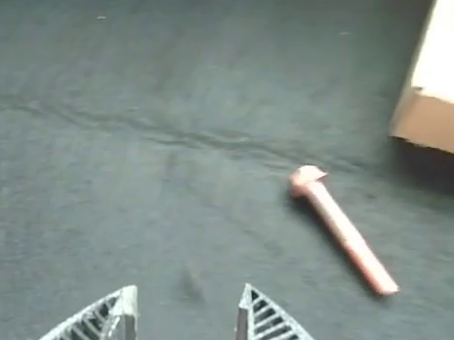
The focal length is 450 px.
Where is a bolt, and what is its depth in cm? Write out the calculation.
Pixel: (342, 229)
Edges: (299, 168), (379, 294)
Apparent size = √((379 − 299)² + (294 − 168)²) = 149 px
Physical size ≈ 7.3 cm
Distance = focal length × physical size / apparent size = 450 × 7.3 / 149 = 22.0 cm
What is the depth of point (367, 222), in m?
0.230
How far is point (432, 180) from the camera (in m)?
0.237
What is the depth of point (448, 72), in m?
0.250
